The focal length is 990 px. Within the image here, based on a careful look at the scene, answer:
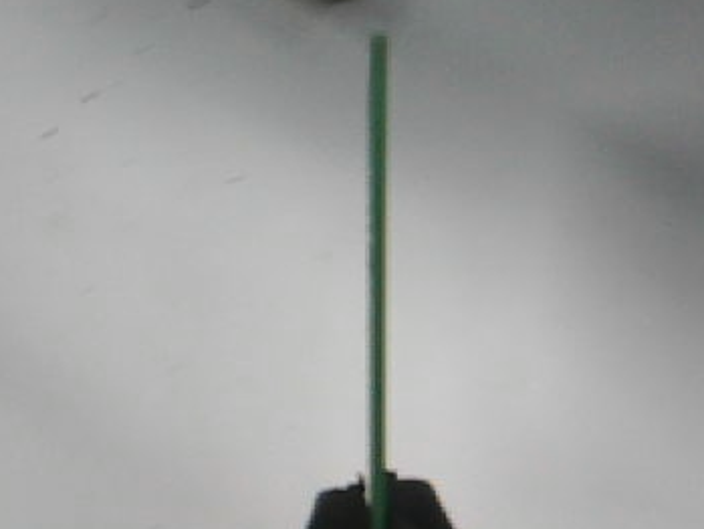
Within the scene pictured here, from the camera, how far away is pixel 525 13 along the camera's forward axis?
0.235m

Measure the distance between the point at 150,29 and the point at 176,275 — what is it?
6.4 cm

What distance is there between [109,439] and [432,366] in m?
0.086

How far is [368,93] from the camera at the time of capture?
0.244 meters

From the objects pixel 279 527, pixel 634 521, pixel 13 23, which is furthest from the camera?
pixel 13 23

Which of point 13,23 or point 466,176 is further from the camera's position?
point 13,23

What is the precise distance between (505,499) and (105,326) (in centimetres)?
11.1

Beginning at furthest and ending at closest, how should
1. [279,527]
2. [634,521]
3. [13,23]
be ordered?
[13,23]
[279,527]
[634,521]

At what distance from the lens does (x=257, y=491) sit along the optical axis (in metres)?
0.245

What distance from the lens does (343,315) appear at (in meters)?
0.242

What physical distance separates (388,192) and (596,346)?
61mm

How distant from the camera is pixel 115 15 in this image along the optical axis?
0.263 meters

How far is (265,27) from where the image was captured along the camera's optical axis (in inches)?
9.93

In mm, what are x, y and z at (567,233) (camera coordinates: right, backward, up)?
(50, -229, 7)

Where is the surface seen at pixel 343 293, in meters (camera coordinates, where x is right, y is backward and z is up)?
(-0.002, -0.242, -0.007)

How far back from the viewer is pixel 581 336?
227mm

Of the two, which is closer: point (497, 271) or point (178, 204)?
point (497, 271)

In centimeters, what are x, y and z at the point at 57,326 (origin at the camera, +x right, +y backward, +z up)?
(-7.7, -26.2, -1.6)

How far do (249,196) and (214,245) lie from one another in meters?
0.015

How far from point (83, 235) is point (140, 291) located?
22mm

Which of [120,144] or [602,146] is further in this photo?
[120,144]

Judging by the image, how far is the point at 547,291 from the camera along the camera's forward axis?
0.754 ft

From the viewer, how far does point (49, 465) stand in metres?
0.259
